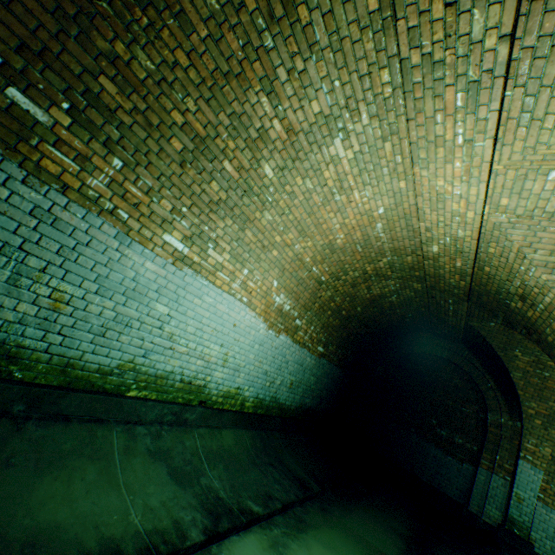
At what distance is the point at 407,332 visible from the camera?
9727 millimetres

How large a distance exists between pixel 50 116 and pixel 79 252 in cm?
110

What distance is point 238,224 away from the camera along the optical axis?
384 cm

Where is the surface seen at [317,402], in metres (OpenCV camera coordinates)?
(1.14, 3.55, 7.86)

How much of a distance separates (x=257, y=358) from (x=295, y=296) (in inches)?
54.6

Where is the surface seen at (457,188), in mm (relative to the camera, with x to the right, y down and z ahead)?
(2292, -1132, 3535)

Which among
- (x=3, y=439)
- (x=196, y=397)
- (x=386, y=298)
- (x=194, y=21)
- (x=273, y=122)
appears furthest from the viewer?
(x=386, y=298)

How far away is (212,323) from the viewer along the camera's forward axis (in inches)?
159

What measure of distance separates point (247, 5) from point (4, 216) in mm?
2619

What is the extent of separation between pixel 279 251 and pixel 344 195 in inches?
52.5

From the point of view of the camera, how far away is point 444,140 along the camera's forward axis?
3.05m

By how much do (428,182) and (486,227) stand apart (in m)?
1.23

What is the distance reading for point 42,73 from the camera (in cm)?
206

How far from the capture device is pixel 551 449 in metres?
6.96

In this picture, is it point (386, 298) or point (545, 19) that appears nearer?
point (545, 19)

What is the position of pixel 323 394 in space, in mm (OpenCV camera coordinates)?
(1348, 3389, 8062)

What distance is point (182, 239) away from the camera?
3312 millimetres

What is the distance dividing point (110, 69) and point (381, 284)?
6204 mm

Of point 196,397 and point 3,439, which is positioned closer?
point 3,439

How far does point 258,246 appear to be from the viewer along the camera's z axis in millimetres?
4262

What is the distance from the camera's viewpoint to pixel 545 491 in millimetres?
6727

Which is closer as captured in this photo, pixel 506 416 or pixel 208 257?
pixel 208 257

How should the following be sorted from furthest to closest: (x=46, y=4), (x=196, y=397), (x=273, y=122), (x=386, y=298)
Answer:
(x=386, y=298), (x=196, y=397), (x=273, y=122), (x=46, y=4)
